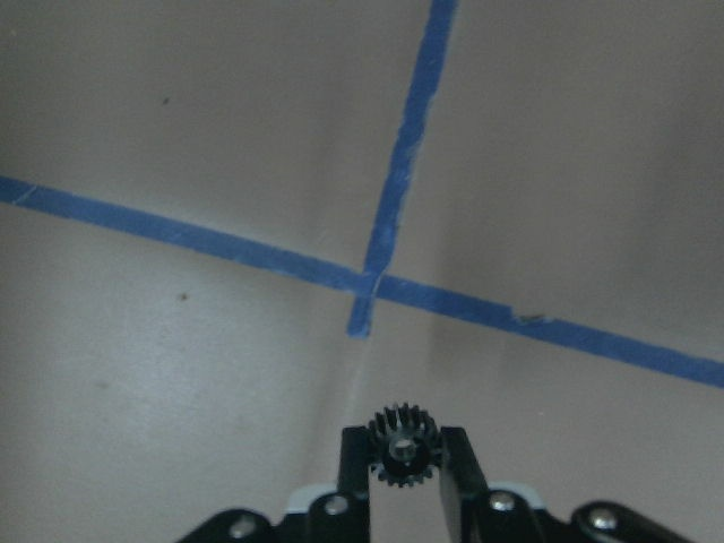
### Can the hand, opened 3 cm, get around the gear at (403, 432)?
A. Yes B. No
A.

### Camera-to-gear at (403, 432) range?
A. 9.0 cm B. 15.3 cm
B.

